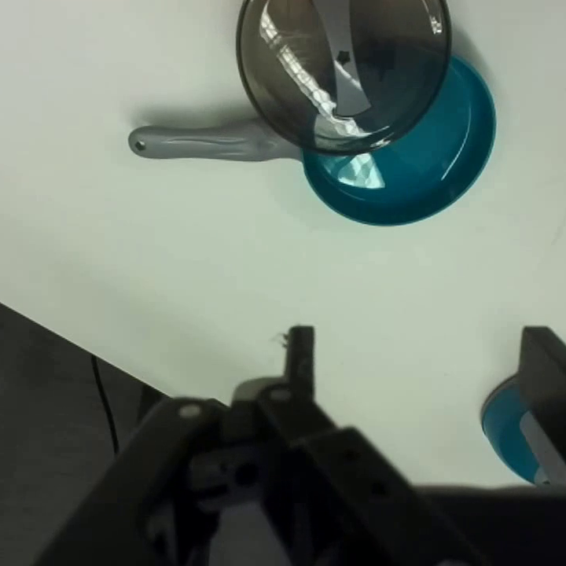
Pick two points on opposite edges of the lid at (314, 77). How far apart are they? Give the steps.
Real size: about 11.2 cm
Edge pixels: (241, 77), (443, 77)
Apparent size = 443 - 241 = 202 px
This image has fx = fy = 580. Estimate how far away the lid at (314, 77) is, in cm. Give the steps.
Distance = focal length * real size / apparent size = 580 * 11.2 / 202 = 32.2 cm
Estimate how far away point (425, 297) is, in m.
0.464
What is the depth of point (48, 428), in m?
1.104
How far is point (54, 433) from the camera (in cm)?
111.2
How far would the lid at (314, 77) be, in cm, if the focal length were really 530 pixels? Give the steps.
Distance = focal length * real size / apparent size = 530 * 11.2 / 202 = 29.4 cm
